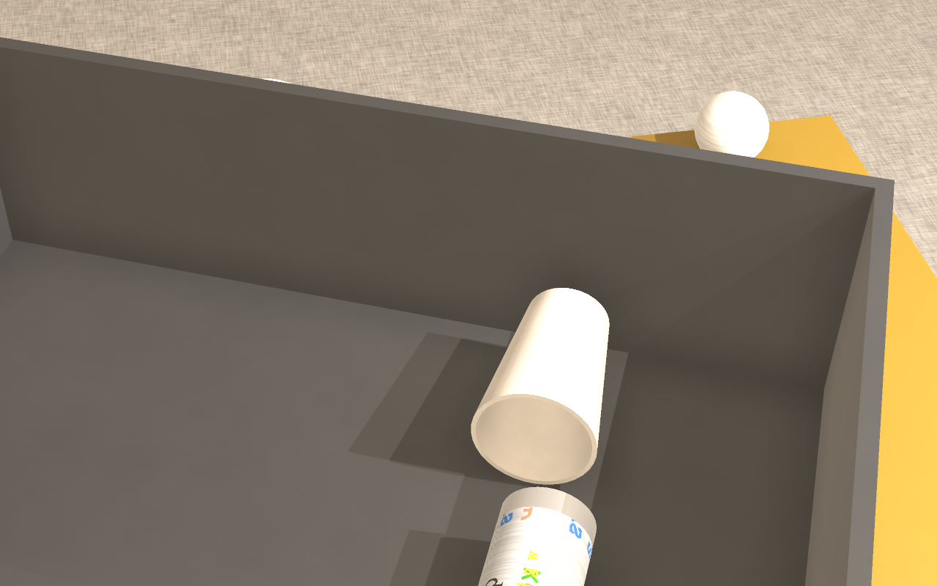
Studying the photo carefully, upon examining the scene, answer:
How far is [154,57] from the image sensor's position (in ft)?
8.623

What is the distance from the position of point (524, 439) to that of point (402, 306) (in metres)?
0.148

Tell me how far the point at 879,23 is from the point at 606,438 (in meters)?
2.008

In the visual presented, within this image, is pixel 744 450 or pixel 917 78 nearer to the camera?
pixel 744 450

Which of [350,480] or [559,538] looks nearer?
[559,538]

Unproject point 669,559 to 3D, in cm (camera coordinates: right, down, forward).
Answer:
(11.8, 15.6, 88.8)

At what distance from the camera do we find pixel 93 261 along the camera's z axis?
3.523 ft

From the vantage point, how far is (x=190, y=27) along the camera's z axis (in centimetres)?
270.2

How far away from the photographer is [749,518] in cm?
91.2

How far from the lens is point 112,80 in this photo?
969 millimetres

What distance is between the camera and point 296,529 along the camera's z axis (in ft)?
2.947

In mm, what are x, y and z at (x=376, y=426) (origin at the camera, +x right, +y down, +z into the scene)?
(-58, 85, 961)

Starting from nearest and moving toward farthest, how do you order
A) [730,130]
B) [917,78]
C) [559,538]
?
[559,538] < [730,130] < [917,78]

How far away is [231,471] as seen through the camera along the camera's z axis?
0.931 meters

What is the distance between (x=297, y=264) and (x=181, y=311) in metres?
0.086

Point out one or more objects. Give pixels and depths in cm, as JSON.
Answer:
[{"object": "ball", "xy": [732, 124], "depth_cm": 113.8}]

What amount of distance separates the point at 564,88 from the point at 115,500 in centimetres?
177.9

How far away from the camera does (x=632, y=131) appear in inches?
98.27
